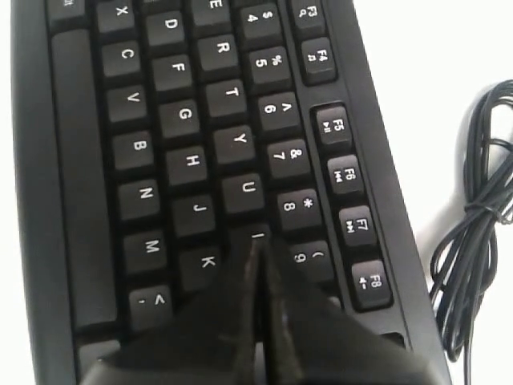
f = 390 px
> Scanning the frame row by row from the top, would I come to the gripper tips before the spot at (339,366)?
yes
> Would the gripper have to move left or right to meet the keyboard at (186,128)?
left
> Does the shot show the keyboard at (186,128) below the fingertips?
no
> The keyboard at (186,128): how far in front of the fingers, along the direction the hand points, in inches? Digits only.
1.9
